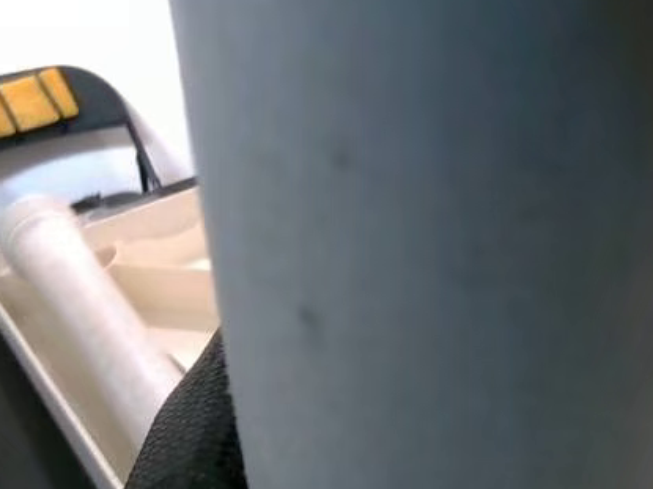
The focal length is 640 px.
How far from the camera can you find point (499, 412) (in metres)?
0.05

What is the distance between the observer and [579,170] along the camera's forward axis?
46mm

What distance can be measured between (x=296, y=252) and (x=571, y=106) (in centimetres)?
2.5

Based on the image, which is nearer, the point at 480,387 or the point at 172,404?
the point at 480,387

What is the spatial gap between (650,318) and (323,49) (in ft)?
0.11

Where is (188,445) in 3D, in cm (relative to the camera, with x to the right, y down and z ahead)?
(-1.4, 2.1, 7.0)

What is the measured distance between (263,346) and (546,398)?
0.085ft

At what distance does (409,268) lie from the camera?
2.01 inches

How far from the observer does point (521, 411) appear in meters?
0.05

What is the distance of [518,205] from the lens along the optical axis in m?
0.05

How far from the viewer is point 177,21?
5.6cm

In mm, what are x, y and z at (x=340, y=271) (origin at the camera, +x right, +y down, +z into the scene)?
(1, 2, 54)

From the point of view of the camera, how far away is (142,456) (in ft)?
0.24

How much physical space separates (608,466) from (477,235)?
0.03m

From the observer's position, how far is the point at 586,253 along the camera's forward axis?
4.8 centimetres

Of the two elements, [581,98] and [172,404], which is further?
[172,404]

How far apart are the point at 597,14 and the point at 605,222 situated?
0.01 meters

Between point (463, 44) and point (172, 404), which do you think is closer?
point (463, 44)

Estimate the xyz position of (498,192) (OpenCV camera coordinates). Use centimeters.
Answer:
(1.3, -0.4, 4.7)

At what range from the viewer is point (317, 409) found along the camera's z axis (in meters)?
0.06
